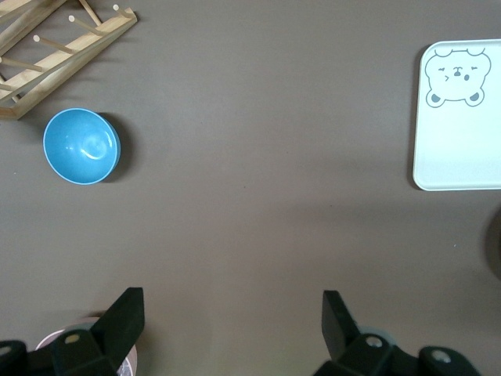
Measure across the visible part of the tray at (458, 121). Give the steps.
Physical span ≈ 26.8 cm
Opposite edges: (457, 41), (457, 189)
Span in the image = 189 − 41 = 148 px
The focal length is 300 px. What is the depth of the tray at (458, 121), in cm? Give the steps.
Depth = focal length × physical span / span in the image = 300 × 26.8 / 148 = 54.3 cm
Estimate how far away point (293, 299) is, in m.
0.632
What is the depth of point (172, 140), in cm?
58.0
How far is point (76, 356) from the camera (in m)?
0.094
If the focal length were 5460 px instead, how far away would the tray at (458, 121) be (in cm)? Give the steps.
Depth = focal length × physical span / span in the image = 5460 × 26.8 / 148 = 988.7 cm
